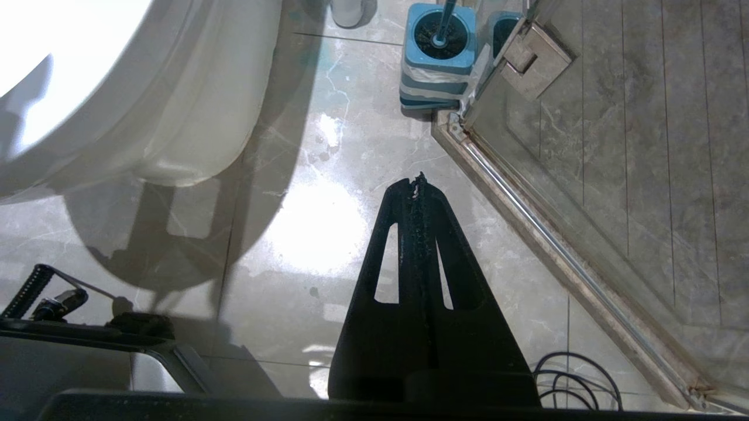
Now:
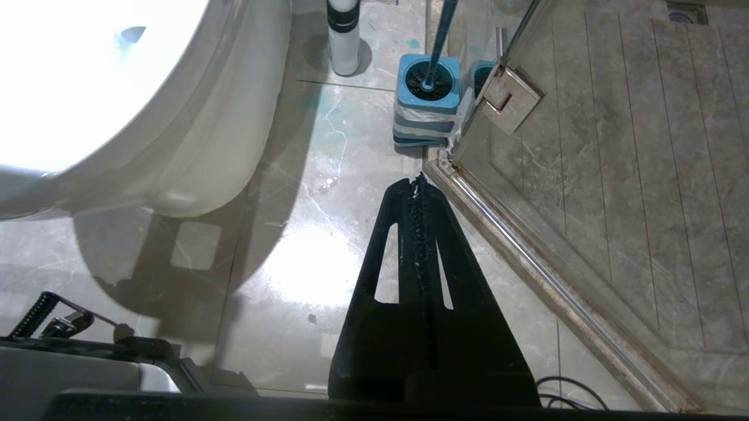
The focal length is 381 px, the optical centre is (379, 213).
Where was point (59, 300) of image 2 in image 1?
[55, 273]
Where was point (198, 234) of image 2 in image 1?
[193, 203]
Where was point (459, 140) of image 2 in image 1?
[472, 103]
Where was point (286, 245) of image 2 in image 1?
[286, 216]
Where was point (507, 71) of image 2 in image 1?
[533, 28]
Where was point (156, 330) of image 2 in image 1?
[155, 303]
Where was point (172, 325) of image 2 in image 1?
[171, 298]
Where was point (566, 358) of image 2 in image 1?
[575, 334]
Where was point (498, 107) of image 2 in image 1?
[520, 70]
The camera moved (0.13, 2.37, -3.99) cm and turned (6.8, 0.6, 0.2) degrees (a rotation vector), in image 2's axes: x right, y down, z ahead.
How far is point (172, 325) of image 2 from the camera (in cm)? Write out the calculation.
Match in image 1: (171, 298)
Lens distortion: small
Corrected for the turn = (171, 298) rotated by (-6.8, -0.6, -0.2) degrees = (159, 348)
Parallax in y = 348 - 325 = 23 px
Pixels from centre = 348 - 213 = 135 px
Depth = (focal length * move down - pixels from centre * move ahead) / parallax = (381 * 2.37 - 135 * (-3.99)) / 23 = (902.97 - (-538.65)) / 23 = 1441.62 / 23 = 62.7 cm
